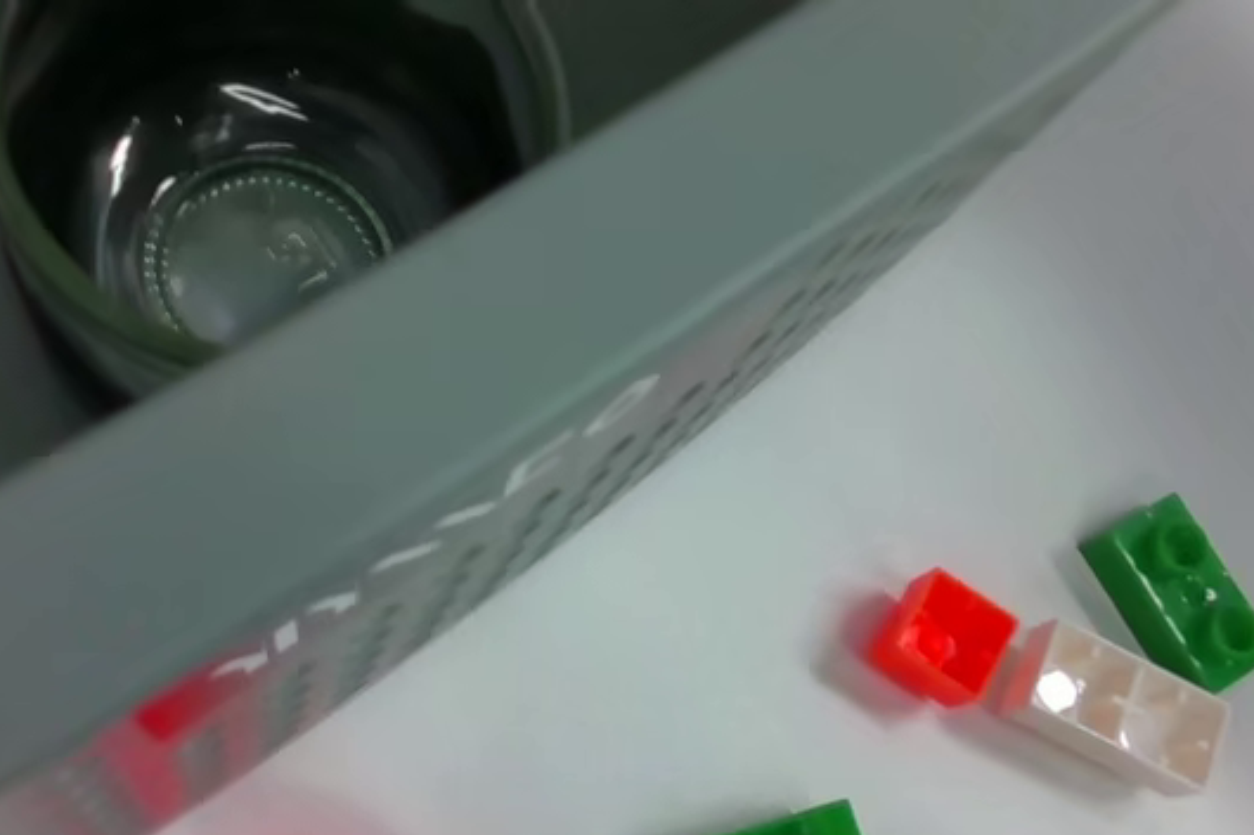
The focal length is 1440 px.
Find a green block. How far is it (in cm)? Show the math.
Pixel: (1158, 566)
Opposite edges: (1127, 519), (1232, 682)
Apparent size = √((1232 - 1127)² + (682 - 519)²) = 194 px
Physical size ≈ 3.1 cm
Depth = focal length × physical size / apparent size = 1440 × 3.1 / 194 = 23.0 cm
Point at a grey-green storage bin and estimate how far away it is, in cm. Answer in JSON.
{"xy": [39, 625], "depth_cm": 5.8}
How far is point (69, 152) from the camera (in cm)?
20.4
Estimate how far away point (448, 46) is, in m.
0.210
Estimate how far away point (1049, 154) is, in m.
0.265
